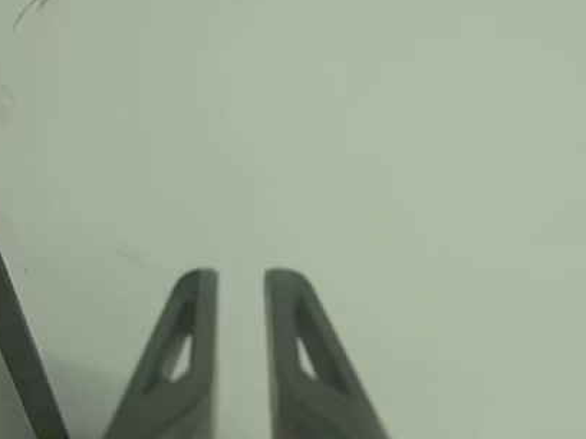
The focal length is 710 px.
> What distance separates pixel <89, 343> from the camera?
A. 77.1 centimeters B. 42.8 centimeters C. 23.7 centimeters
A
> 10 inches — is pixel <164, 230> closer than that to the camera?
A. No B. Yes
A
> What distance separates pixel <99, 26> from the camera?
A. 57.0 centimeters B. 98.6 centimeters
A
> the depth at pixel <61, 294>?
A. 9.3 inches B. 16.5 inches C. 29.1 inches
C
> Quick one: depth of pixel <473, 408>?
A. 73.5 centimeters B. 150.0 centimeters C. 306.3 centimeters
A
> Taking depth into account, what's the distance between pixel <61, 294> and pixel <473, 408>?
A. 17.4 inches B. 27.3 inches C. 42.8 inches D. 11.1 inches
A
